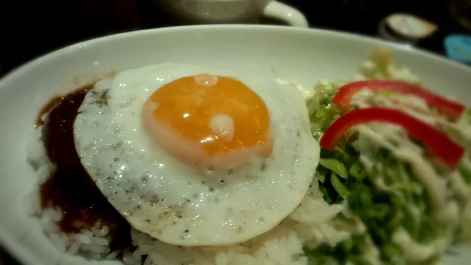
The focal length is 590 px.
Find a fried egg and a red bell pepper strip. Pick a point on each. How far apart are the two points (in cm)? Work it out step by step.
Fried egg: pixel (196, 151), depth ≈ 20.5 cm
Red bell pepper strip: pixel (398, 119), depth ≈ 21.6 cm
Gap in the image plane ≈ 7.5 cm
Depth gap = 21.6 - 20.5 = 1.1 cm
Distance = √(gap in the image plane² + depth gap²) = √(7.5² + 1.1²) = 7.6 cm
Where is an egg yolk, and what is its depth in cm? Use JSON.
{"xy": [209, 121], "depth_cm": 20.9}
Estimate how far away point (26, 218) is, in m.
0.206
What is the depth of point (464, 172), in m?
0.211
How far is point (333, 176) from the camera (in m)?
0.227
